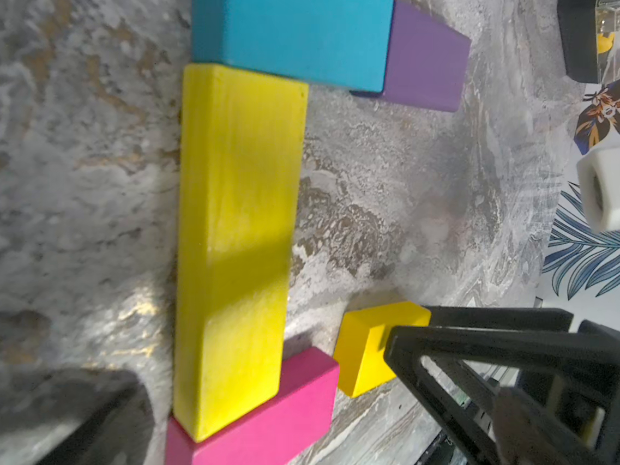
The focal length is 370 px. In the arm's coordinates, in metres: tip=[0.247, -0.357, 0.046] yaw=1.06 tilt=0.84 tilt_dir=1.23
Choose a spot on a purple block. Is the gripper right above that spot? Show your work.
Purple block: at (425, 57)
Going straight down, the gripper lands at: (267, 367)
Error right in the picture ≈ 0.077 m
Error up in the picture ≈ 0.082 m
Picture right, in the arm's axes = (cos(yaw), sin(yaw)) = (cos(1.06), sin(1.06)) = (0.489, 0.872)
Picture up, in the arm's axes = (-sin(yaw), cos(yaw)) = (-0.872, 0.489)
Move = error right × picture right + error up × picture up = 0.077 × (0.489, 0.872) + 0.082 × (-0.872, 0.489) = (-0.034, 0.107) m
Target = tip + move = (0.247, -0.357) + (-0.034, 0.107) = (0.213, -0.250) m
Length of the move = √((-0.034)² + 0.107²) = 0.112 m
Lined up (within 0.02 m)? 0.112 ≥ 0.02, so no
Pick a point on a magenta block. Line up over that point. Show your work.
Magenta block: at (251, 452)
Going straight down, the gripper lands at: (267, 367)
Error right in the picture ≈ -0.008 m
Error up in the picture ≈ -0.024 m
Picture right, in the arm's axes = (cos(yaw), sin(yaw)) = (cos(1.06), sin(1.06)) = (0.489, 0.872)
Picture up, in the arm's axes = (-sin(yaw), cos(yaw)) = (-0.872, 0.489)
Move = error right × picture right + error up × picture up = -0.008 × (0.489, 0.872) + (-0.024) × (-0.872, 0.489) = (0.017, -0.019) m
Target = tip + move = (0.247, -0.357) + (0.017, -0.019) = (0.264, -0.376) m
Length of the move = √(0.017² + (-0.019)²) = 0.025 m
Lined up before the move (within 0.02 m)? 0.025 ≥ 0.02, so no
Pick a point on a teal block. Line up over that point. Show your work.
Teal block: at (292, 2)
Going straight down, the gripper lands at: (267, 367)
Error right in the picture ≈ 0.012 m
Error up in the picture ≈ 0.093 m
Picture right, in the arm's axes = (cos(yaw), sin(yaw)) = (cos(1.06), sin(1.06)) = (0.489, 0.872)
Picture up, in the arm's axes = (-sin(yaw), cos(yaw)) = (-0.872, 0.489)
Move = error right × picture right + error up × picture up = 0.012 × (0.489, 0.872) + 0.093 × (-0.872, 0.489) = (-0.075, 0.056) m
Target = tip + move = (0.247, -0.357) + (-0.075, 0.056) = (0.172, -0.301) m
Length of the move = √((-0.075)² + 0.056²) = 0.094 m
Lined up before the move (within 0.02 m)? 0.094 ≥ 0.02, so no
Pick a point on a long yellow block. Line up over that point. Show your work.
Long yellow block: at (242, 231)
Going straight down, the gripper lands at: (267, 367)
Error right in the picture ≈ -0.006 m
Error up in the picture ≈ 0.043 m
Picture right, in the arm's axes = (cos(yaw), sin(yaw)) = (cos(1.06), sin(1.06)) = (0.489, 0.872)
Picture up, in the arm's axes = (-sin(yaw), cos(yaw)) = (-0.872, 0.489)
Move = error right × picture right + error up × picture up = -0.006 × (0.489, 0.872) + 0.043 × (-0.872, 0.489) = (-0.040, 0.016) m
Target = tip + move = (0.247, -0.357) + (-0.040, 0.016) = (0.207, -0.341) m
Length of the move = √((-0.040)² + 0.016²) = 0.043 m
Lined up before the move (within 0.02 m)? 0.043 ≥ 0.02, so no
